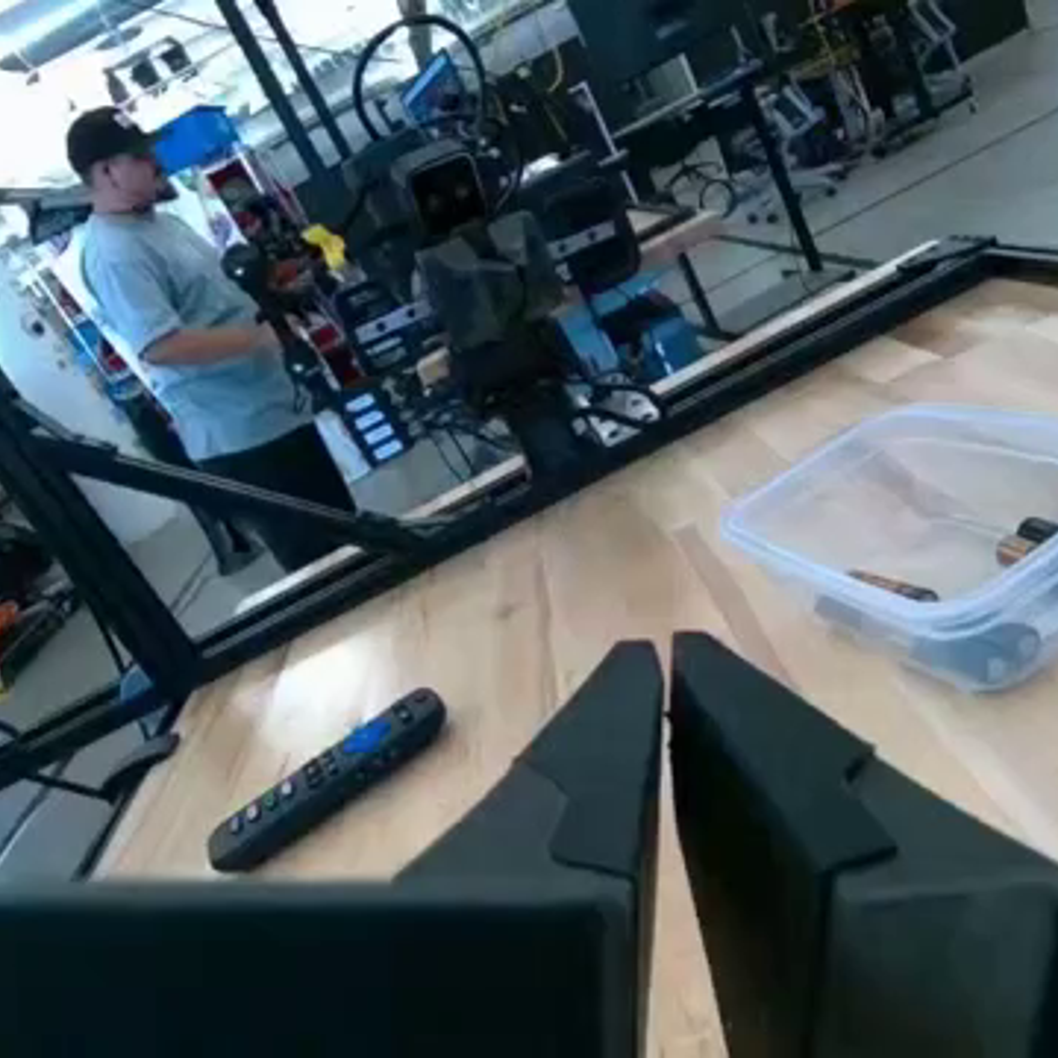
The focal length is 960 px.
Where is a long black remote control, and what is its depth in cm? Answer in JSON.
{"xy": [295, 806], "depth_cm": 47.1}
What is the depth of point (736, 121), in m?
3.47
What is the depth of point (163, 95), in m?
4.25
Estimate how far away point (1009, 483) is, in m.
0.45
